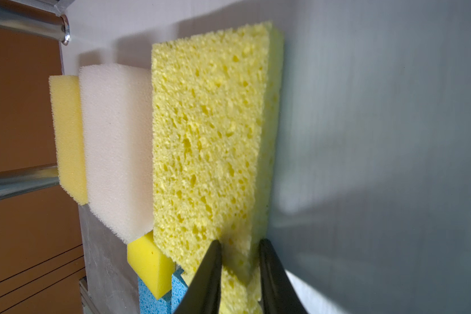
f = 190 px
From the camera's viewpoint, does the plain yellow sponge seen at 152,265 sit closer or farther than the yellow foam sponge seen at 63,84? Farther.
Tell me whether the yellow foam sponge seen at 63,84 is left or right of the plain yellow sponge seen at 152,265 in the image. Left.
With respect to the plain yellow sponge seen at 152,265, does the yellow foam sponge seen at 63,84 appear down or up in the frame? Up.
